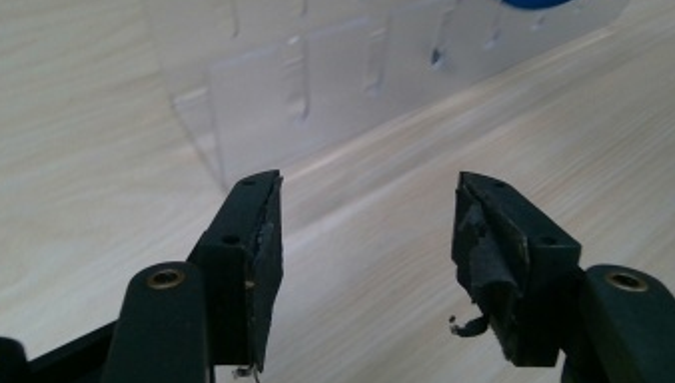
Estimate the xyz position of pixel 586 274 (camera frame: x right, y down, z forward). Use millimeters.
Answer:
(40, 13, 70)

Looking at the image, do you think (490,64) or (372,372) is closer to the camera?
(372,372)

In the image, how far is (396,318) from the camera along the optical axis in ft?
0.56

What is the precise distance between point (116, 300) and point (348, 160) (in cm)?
11.9

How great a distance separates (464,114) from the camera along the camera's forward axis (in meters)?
0.24

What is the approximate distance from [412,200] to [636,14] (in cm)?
26.1

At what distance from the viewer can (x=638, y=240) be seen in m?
0.20

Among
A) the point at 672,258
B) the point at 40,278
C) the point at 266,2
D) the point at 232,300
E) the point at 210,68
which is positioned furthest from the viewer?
the point at 266,2

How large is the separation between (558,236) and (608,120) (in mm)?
217

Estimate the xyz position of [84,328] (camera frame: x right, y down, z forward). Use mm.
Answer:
(-93, 51, 159)

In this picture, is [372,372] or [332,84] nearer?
[372,372]

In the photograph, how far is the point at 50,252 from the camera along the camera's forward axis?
174 millimetres

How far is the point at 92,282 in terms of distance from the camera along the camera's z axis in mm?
169

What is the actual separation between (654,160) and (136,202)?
0.871 ft

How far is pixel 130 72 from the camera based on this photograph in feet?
0.78

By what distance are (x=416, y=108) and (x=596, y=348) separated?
0.640ft

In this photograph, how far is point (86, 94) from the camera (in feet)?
0.74

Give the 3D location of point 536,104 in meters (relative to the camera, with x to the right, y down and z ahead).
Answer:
(0.117, -0.051, 0.254)

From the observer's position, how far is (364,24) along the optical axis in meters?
0.17

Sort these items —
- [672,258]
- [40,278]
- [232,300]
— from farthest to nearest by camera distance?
1. [672,258]
2. [40,278]
3. [232,300]

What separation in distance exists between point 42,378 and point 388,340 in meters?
0.12

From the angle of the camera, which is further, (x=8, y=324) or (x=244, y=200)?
(x=8, y=324)

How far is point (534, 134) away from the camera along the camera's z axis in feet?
0.79
